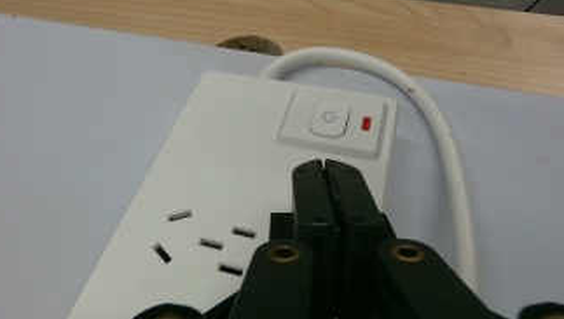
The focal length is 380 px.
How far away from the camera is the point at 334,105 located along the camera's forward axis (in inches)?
5.88

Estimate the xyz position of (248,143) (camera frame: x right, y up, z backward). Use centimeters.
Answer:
(-1.2, 0.6, -14.4)

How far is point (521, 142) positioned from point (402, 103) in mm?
54

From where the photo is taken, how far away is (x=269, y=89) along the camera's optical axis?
0.159 metres

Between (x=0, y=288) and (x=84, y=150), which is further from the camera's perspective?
(x=84, y=150)

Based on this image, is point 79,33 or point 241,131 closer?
point 241,131

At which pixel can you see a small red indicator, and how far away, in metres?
[367, 122], 0.143 metres

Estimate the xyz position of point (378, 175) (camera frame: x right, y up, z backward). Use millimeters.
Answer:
(34, -5, -131)

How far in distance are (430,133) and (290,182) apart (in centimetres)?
7.8

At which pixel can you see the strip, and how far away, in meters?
(210, 194), 0.132 meters

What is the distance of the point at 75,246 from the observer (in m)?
0.152

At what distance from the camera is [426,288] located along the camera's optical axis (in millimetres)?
60

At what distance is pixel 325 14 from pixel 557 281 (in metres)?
0.205

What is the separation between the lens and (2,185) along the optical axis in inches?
6.77

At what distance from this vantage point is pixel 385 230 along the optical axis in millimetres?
75

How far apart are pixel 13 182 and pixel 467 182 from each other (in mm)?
199

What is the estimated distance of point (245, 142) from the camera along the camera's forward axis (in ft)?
0.474

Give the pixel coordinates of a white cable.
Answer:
(446,147)

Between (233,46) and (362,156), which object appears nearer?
(362,156)

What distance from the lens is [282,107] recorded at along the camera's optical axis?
0.153 m
